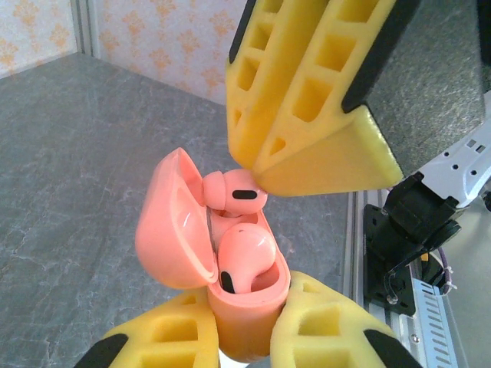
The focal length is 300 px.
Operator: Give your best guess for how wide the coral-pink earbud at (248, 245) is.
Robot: 0.6 inches.
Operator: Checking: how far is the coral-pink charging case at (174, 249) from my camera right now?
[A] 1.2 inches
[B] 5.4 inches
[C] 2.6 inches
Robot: [C]
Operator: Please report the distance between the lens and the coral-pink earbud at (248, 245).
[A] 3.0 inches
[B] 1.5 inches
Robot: [A]
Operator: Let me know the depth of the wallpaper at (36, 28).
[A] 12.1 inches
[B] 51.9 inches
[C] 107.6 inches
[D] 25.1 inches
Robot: [D]
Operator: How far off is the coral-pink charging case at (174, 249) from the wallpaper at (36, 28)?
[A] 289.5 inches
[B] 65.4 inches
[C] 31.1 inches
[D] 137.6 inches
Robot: [C]
